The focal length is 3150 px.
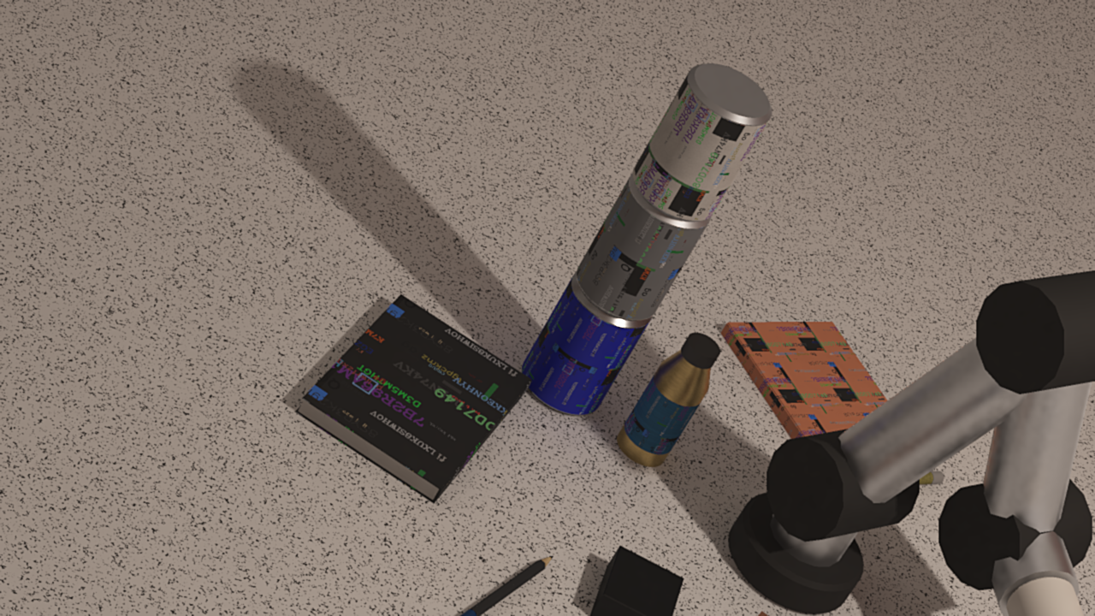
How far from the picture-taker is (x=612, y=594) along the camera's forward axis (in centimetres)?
244.5

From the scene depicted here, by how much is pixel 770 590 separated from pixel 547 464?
20.8 centimetres

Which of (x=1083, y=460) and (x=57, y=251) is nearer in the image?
(x=57, y=251)

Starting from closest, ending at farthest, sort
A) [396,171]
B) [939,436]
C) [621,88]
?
[939,436], [396,171], [621,88]

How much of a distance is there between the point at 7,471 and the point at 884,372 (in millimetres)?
927

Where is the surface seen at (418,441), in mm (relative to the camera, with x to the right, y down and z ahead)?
(-102, 106, 2502)

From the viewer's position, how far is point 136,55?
2.765 meters

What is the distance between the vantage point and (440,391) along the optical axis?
2562 mm

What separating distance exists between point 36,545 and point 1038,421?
29.89 inches

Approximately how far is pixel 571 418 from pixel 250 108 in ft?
1.358

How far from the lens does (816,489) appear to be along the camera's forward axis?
2.515 m

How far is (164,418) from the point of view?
2.416 meters

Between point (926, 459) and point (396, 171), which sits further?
point (396, 171)

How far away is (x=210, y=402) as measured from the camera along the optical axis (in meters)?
2.454

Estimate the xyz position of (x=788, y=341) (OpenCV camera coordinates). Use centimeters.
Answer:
(21.7, 3.0, 284.1)

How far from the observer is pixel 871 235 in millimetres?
3070

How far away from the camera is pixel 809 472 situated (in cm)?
251.9

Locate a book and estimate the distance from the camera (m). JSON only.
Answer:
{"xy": [805, 374], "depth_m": 2.813}
